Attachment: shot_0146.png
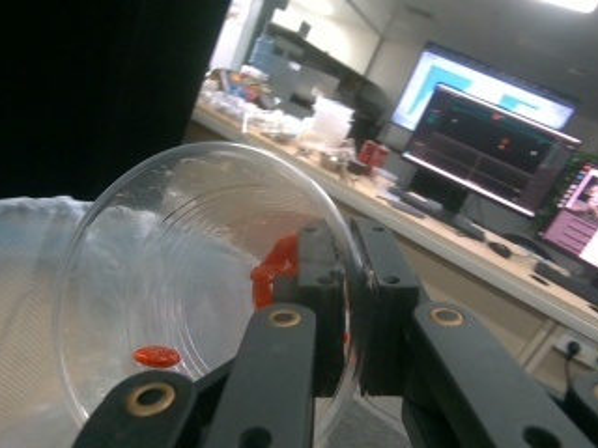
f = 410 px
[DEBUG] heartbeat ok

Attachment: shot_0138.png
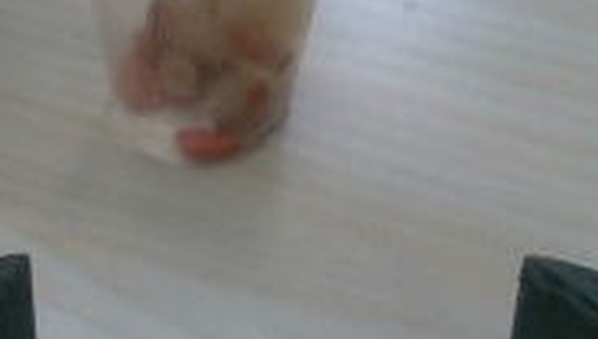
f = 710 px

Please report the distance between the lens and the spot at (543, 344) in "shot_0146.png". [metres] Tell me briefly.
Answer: Approximately 1.33m.
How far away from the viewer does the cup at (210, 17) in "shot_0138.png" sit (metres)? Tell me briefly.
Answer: It's 0.15m away.
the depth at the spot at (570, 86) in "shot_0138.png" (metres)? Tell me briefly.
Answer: I'd estimate 0.22m.
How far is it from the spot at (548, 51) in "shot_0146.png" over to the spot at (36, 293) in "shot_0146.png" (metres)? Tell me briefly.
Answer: 4.29m
